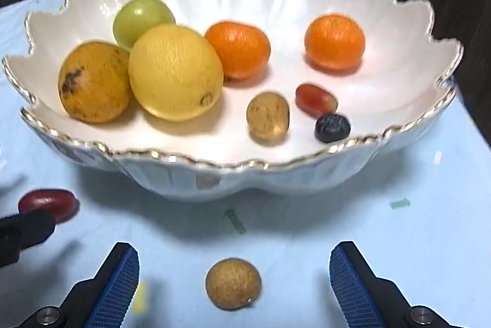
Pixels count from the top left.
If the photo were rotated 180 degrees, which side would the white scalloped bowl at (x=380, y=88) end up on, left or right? left
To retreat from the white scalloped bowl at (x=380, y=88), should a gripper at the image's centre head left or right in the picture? left
